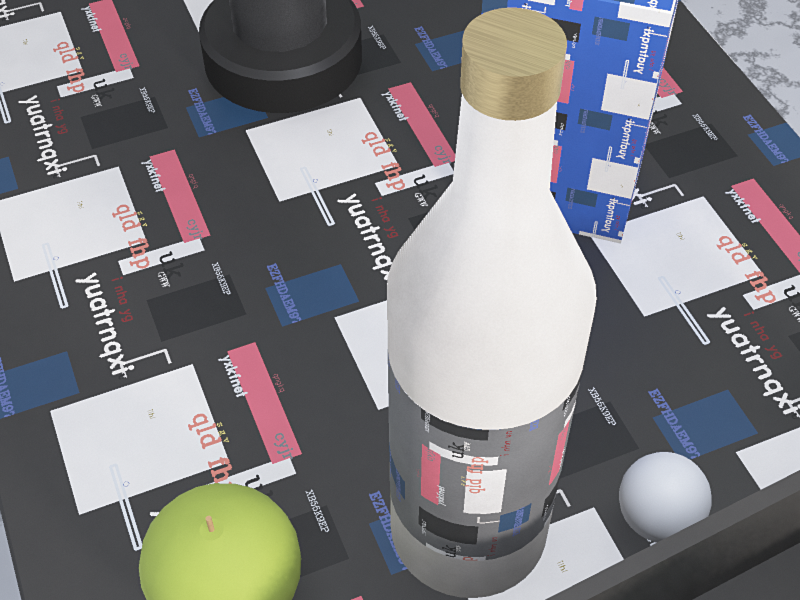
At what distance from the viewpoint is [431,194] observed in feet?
2.35

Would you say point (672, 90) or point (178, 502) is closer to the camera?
point (178, 502)

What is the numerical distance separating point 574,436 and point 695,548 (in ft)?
0.41

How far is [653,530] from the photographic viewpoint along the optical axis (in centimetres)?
55.4

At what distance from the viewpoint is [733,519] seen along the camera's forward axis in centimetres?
50.3

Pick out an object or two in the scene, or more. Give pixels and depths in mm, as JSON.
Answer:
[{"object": "ball", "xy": [663, 495], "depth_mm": 549}]

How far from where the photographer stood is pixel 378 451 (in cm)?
60.9

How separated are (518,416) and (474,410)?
0.68 inches

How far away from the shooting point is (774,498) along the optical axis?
50.9 cm

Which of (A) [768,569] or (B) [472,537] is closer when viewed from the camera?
(B) [472,537]

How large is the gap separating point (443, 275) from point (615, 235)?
12.05 inches

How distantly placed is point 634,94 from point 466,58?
0.920ft

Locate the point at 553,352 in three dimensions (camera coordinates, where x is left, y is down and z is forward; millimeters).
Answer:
(-53, 18, 416)

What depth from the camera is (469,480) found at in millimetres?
473

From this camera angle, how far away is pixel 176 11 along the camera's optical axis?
0.82 m

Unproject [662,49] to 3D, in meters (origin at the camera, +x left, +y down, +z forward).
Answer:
(-0.126, -0.120, 0.578)

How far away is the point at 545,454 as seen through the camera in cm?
47.3

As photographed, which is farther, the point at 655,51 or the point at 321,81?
the point at 321,81
